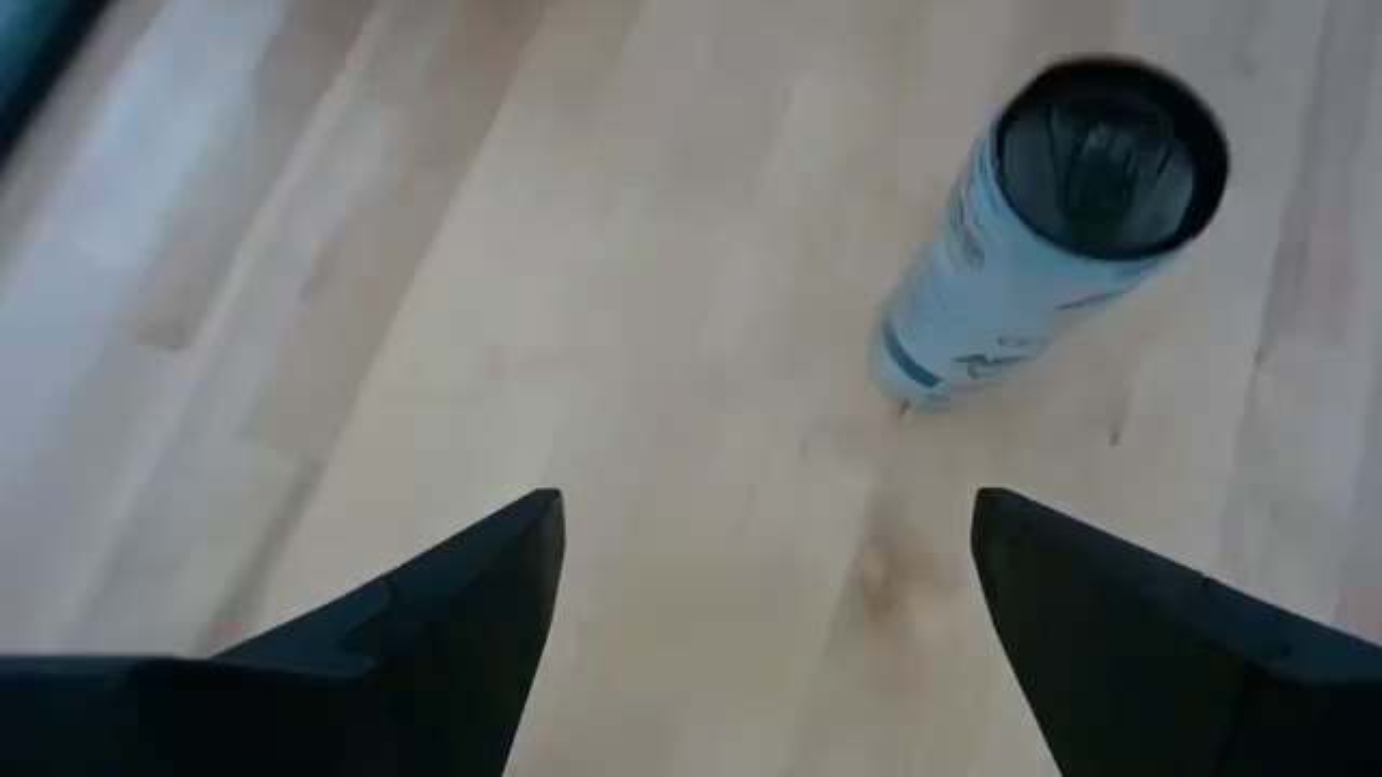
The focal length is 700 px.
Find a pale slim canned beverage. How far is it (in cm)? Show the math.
Location: (1091, 182)
Opposite edges: (966, 168), (1102, 304)
Apparent span = sqrt((1102 - 966)^2 + (304 - 168)^2) = 192 px
True span: about 5.0 cm
Depth = focal length * true span / apparent span = 700 * 5.0 / 192 = 18.2 cm
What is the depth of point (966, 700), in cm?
29.1
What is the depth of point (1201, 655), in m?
0.062
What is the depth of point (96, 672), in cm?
3.5
